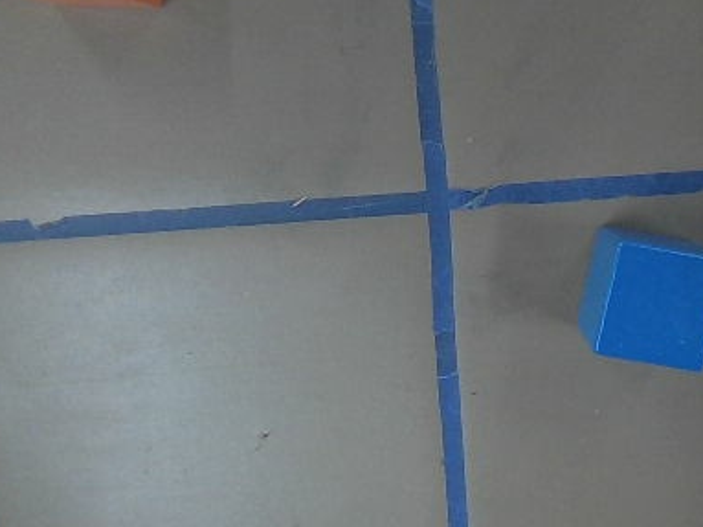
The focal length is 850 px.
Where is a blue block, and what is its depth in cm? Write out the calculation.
Pixel: (654, 300)
Edge pixels: (641, 361), (667, 238)
Size in pixels = √((667 − 641)² + (361 − 238)²) = 126 px
Actual size ≈ 5.2 cm
Depth = focal length × actual size / size in pixels = 850 × 5.2 / 126 = 35.1 cm
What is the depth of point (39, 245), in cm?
39.9
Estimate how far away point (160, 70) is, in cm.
37.7
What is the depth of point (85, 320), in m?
0.409
